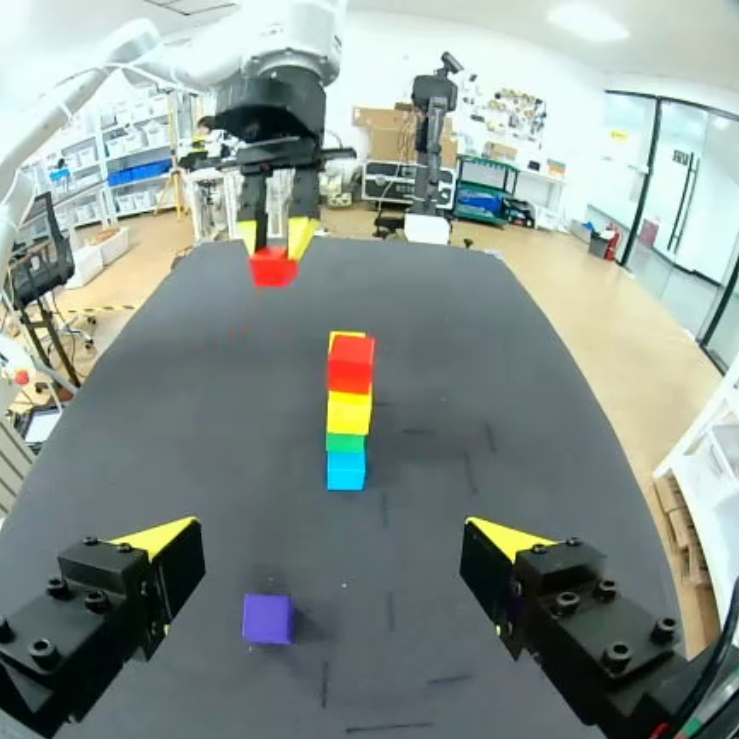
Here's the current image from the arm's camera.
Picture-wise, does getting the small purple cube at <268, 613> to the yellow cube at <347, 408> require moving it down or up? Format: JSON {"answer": "up"}
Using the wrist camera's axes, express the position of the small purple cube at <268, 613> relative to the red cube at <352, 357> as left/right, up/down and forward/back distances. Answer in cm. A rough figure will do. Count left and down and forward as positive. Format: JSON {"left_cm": 5, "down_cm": 17, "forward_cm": -5}
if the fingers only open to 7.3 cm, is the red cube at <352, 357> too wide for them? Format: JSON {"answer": false}
